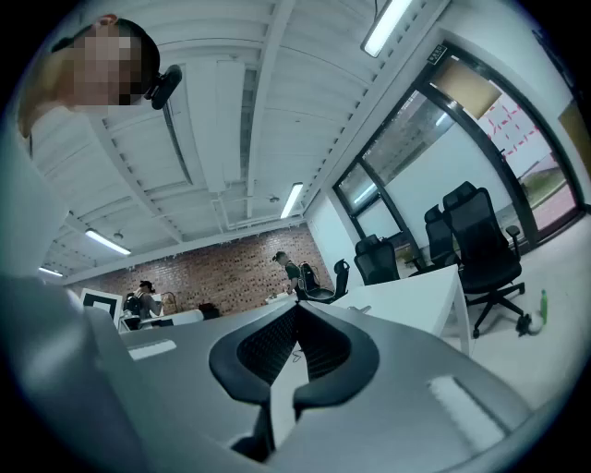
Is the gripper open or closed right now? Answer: It looks closed at the tips
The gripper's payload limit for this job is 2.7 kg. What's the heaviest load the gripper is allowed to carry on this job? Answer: The payload limit for this job is 2.7 kg.
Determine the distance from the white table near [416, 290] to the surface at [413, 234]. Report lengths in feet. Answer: 6.0 feet
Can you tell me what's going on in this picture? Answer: A wide fisheye view from a gripper shows an office-like room with black swivel chairs, white tables, a brick wall and a few people.
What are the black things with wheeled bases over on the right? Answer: Office chairs
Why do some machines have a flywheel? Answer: A flywheel stores rotational energy, which helps keep the machine's speed steady.
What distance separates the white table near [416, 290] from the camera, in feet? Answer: 1.8 feet
